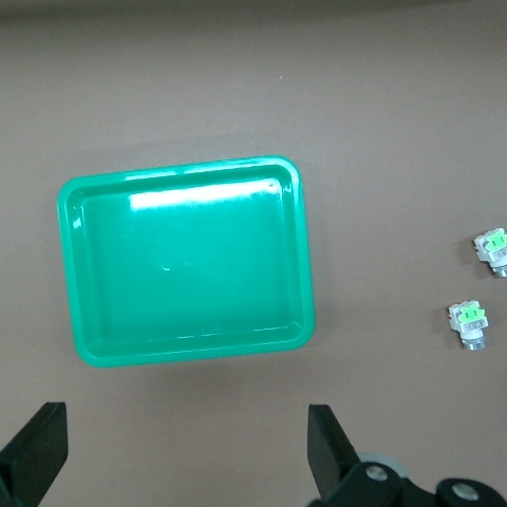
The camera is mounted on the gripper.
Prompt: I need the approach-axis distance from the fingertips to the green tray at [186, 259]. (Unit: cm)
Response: 42.3 cm.

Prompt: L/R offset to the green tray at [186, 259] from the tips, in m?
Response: Left by 0.030 m.

